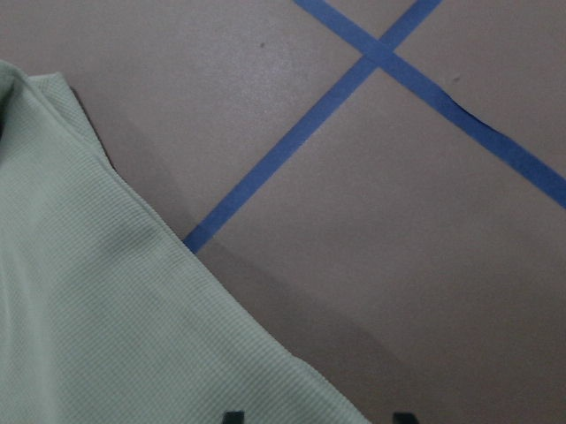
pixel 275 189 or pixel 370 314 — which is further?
pixel 275 189

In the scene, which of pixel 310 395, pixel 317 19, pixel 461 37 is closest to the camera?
pixel 310 395

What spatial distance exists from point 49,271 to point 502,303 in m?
0.206

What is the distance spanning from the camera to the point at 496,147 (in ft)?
0.586

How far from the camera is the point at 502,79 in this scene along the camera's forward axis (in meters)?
0.184

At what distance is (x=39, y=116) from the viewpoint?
0.229 metres

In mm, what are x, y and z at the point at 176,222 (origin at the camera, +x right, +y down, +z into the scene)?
(-55, 6, 210)

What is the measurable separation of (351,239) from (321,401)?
6.9 cm

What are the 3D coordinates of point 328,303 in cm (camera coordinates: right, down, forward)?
(2.0, 4.2, 18.3)

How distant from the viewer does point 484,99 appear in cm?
18.4

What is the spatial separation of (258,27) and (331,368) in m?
0.178

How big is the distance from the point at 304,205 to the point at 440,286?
70 mm

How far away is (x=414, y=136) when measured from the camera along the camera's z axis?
189mm

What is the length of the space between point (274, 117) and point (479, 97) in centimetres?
9.7

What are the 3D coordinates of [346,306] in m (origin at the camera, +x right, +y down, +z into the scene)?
(0.027, 0.043, 0.181)

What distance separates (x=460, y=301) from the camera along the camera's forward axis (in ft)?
0.557

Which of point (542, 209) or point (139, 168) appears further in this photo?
point (139, 168)

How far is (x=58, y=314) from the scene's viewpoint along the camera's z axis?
7.59 inches

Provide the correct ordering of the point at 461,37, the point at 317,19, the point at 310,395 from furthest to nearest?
the point at 317,19 → the point at 461,37 → the point at 310,395

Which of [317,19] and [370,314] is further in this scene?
[317,19]

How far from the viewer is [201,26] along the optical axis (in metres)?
0.233

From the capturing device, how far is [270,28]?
22.1cm

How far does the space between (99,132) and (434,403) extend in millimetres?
219
